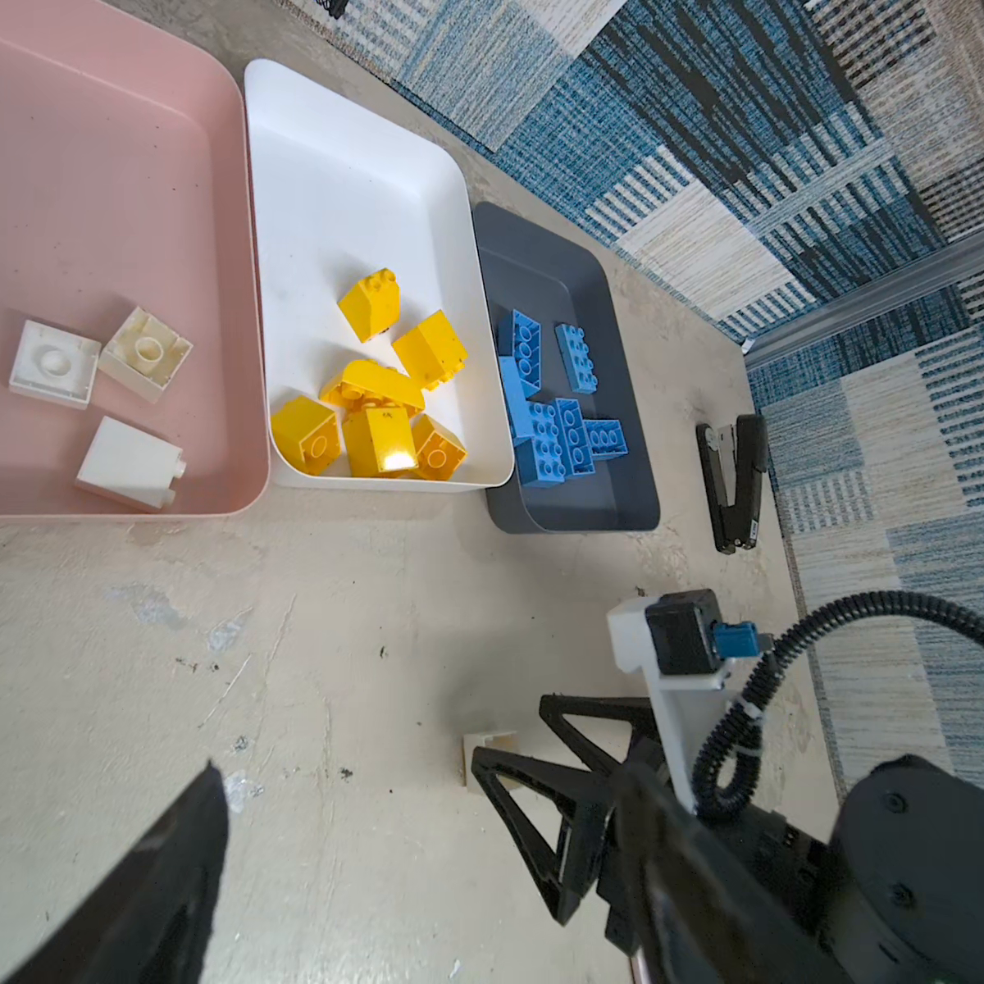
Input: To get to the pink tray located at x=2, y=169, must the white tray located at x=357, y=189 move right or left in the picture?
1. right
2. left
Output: 2. left
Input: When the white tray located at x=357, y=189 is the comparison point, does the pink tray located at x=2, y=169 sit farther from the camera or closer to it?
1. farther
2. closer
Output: 2. closer
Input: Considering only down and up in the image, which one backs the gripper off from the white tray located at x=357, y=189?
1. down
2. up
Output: 1. down
